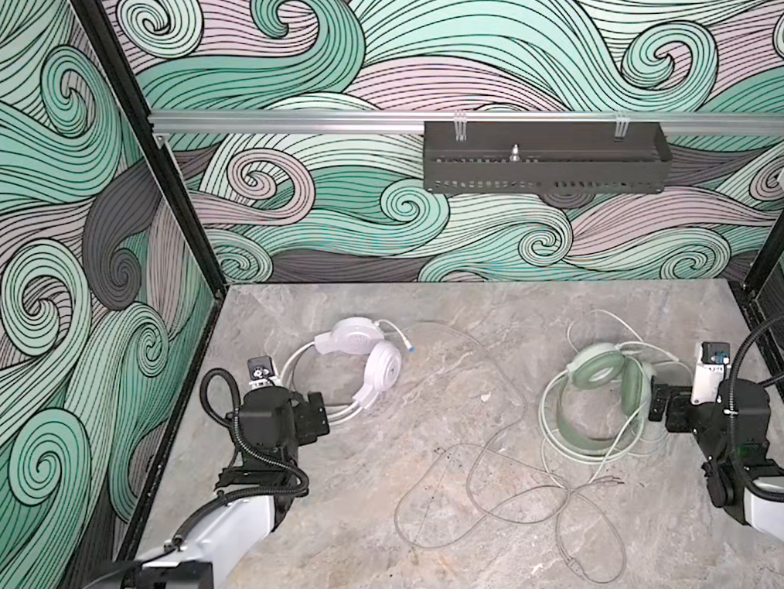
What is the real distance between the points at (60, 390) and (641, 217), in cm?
106.1
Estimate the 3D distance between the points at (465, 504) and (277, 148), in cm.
72.5
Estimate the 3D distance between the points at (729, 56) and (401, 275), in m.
0.741
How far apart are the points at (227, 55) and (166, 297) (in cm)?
46.0
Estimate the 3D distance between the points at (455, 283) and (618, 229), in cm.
37.3
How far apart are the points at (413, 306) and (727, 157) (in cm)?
68.5
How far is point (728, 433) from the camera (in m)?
0.705
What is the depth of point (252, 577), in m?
0.843
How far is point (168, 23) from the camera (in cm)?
87.4
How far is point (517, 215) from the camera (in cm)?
113.9
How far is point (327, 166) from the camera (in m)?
1.067
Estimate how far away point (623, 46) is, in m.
0.909
